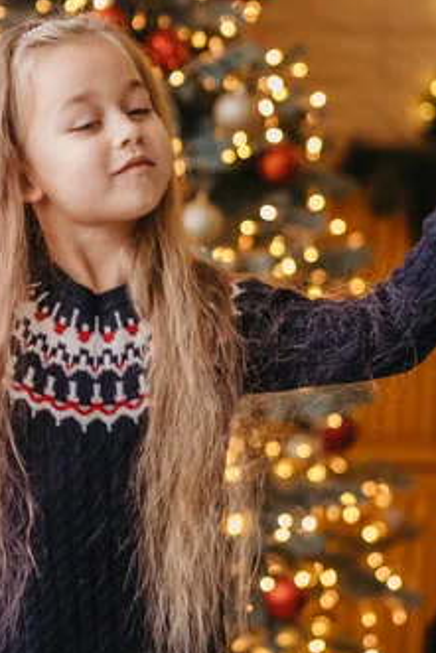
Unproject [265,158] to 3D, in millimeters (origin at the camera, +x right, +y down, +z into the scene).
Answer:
(77, -271, 2431)

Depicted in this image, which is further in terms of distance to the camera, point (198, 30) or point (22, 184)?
point (198, 30)

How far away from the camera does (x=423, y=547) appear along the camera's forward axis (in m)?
3.24

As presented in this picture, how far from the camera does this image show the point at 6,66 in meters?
1.48

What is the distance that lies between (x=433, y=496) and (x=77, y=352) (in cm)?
191

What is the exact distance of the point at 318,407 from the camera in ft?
7.06

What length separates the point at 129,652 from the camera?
1.45 metres

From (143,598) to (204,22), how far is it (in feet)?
4.02

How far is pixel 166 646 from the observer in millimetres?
1458

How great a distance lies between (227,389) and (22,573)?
0.87ft

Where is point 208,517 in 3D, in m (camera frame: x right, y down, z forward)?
(-0.01, 0.19, 1.51)

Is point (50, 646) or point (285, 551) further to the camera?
point (285, 551)

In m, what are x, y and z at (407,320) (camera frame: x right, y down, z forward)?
(0.18, -0.01, 1.42)

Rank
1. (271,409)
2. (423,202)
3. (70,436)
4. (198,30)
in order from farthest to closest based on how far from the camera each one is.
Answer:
(423,202)
(198,30)
(271,409)
(70,436)

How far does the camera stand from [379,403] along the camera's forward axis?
3.16m

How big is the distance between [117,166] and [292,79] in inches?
45.3

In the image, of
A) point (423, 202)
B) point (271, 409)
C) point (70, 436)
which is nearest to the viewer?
point (70, 436)

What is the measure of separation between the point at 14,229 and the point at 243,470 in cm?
37

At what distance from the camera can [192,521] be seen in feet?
4.84

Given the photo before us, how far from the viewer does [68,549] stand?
143 cm

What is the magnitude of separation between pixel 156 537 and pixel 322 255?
3.59 feet

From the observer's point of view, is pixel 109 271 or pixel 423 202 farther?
pixel 423 202

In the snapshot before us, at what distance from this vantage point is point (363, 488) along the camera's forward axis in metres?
2.53
